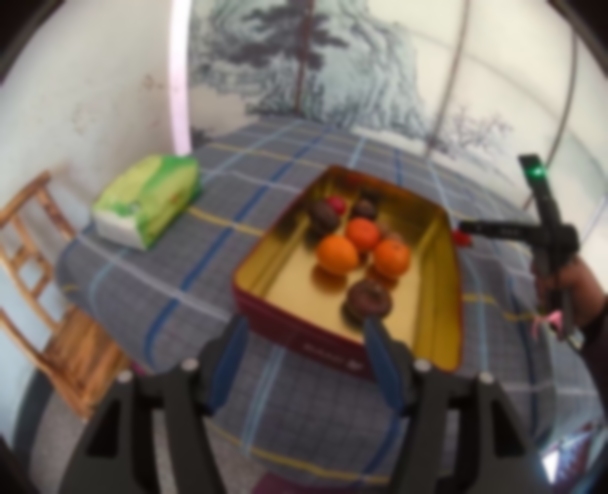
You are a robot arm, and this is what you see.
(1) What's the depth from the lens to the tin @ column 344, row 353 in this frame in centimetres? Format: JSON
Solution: {"value_cm": 14.2}
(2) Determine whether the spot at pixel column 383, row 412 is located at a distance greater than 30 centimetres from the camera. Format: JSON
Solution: {"value": false}
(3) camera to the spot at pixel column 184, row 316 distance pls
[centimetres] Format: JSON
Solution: {"value_cm": 17.6}
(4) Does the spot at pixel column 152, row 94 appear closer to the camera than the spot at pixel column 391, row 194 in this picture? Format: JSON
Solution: {"value": false}
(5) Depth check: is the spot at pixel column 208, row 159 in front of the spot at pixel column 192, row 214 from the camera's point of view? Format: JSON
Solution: {"value": false}
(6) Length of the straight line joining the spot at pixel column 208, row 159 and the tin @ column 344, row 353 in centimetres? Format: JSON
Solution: {"value_cm": 40.6}
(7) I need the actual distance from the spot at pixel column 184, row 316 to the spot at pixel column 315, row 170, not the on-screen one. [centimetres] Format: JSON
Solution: {"value_cm": 32.5}
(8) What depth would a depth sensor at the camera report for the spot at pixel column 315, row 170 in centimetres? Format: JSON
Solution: {"value_cm": 39.6}
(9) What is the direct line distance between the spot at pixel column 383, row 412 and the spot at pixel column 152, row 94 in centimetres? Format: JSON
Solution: {"value_cm": 113.7}
